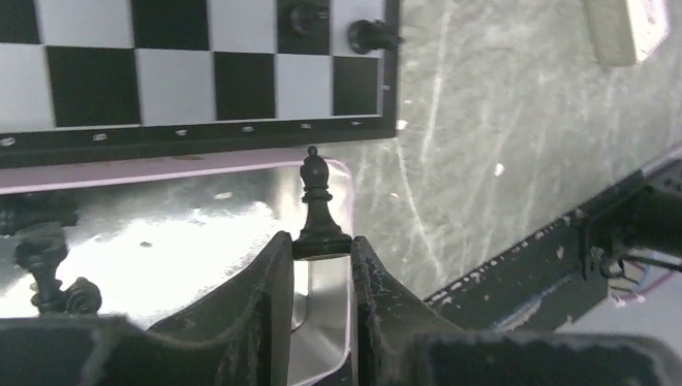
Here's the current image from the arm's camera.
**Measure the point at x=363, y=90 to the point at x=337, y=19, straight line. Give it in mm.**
40 mm

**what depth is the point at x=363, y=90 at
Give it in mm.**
248 mm

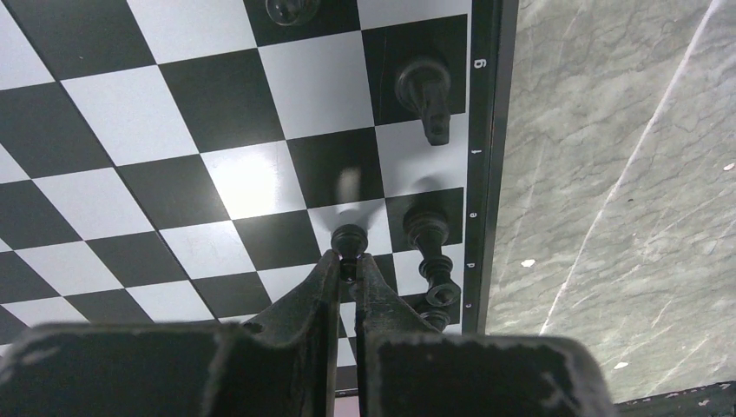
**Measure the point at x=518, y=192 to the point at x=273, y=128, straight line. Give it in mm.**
113 mm

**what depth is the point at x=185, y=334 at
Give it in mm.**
33 mm

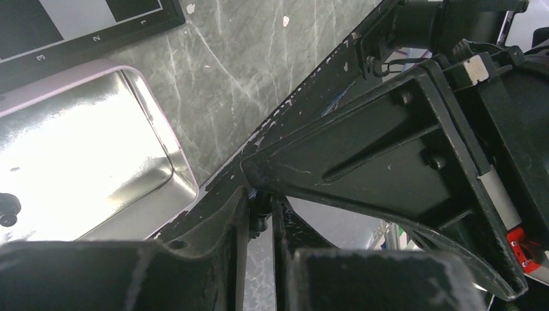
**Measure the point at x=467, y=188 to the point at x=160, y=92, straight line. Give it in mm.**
215 mm

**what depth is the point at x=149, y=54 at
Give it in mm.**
211 mm

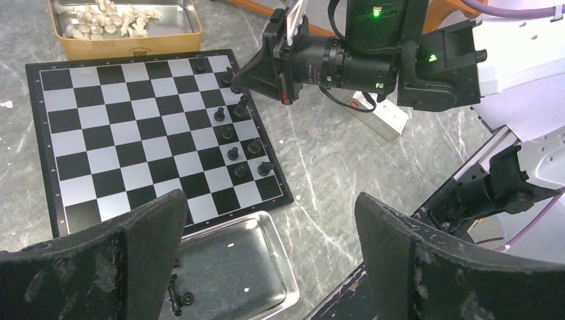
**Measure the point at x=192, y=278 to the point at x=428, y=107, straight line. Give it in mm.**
332 mm

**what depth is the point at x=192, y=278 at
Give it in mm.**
347 mm

